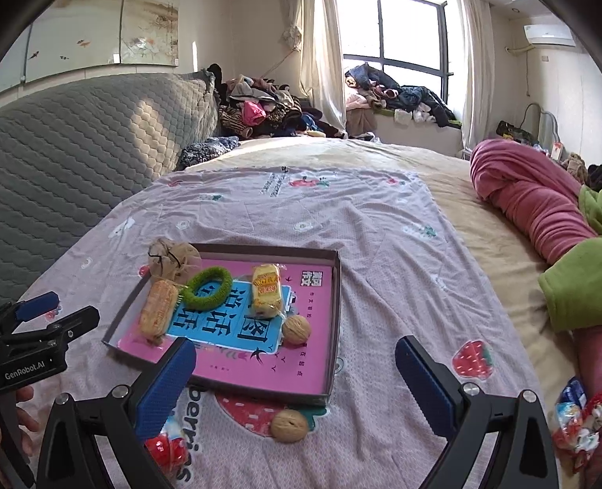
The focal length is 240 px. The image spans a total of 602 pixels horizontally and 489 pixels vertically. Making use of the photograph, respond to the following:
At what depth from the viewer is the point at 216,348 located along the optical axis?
0.853 feet

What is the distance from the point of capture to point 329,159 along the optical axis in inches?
38.36

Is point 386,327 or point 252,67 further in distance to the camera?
point 252,67

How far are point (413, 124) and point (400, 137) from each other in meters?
0.224

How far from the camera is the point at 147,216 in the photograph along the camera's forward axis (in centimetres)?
56.2

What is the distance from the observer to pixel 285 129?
5.456 ft

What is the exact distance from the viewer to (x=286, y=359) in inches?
9.80

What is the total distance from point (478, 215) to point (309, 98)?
82.46 inches

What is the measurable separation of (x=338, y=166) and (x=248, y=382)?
0.803 metres

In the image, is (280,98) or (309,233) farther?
(280,98)

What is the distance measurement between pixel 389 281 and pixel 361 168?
61.8 cm

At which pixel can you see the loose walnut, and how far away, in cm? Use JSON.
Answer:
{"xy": [288, 426], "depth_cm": 16.9}

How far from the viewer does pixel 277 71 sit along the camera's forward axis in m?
2.023

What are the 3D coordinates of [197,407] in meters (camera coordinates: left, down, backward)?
(0.111, 0.170, -0.198)

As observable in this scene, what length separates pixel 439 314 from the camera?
0.287m

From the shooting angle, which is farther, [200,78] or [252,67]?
[252,67]

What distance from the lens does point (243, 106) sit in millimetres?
1533

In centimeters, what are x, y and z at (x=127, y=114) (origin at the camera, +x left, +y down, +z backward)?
(72.7, -58.3, -72.5)
